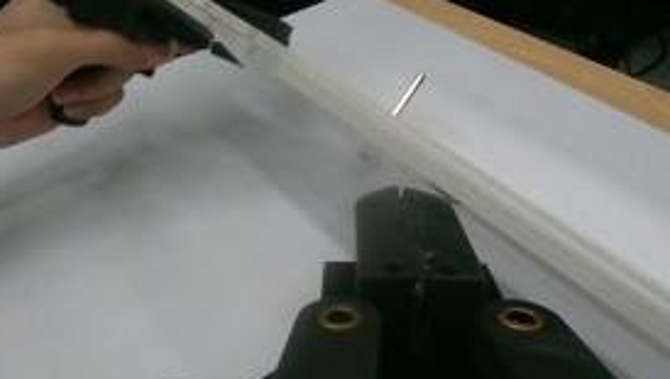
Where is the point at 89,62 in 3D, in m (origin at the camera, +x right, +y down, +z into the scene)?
(-0.132, -0.068, 0.290)

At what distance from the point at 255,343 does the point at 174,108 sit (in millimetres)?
246

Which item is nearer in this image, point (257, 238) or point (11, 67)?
point (11, 67)

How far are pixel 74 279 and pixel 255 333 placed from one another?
125 mm

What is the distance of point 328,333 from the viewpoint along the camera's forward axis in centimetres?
7.0

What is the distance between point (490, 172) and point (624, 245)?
9.7cm

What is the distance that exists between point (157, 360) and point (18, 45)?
17.9 cm

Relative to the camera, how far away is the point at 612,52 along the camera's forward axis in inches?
62.58

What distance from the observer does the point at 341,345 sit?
0.221ft

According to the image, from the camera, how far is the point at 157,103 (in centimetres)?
46.0

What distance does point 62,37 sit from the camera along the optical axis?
279 millimetres

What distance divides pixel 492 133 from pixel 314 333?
354mm

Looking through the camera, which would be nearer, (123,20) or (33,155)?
(123,20)

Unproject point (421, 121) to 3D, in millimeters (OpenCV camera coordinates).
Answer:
(68, -53, 415)

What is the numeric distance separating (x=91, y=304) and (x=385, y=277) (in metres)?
0.281

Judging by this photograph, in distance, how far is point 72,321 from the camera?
0.302 meters

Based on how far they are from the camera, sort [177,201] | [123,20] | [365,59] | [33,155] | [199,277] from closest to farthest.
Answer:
[123,20], [199,277], [177,201], [33,155], [365,59]

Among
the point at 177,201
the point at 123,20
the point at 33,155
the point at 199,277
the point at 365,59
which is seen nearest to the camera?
the point at 123,20

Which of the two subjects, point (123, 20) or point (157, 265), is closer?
point (123, 20)

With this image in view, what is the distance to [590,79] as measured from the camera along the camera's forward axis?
46.8cm

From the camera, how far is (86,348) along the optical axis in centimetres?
28.9

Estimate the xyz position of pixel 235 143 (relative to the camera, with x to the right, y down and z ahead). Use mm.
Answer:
(-76, -35, 412)

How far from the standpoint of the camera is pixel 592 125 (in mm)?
393
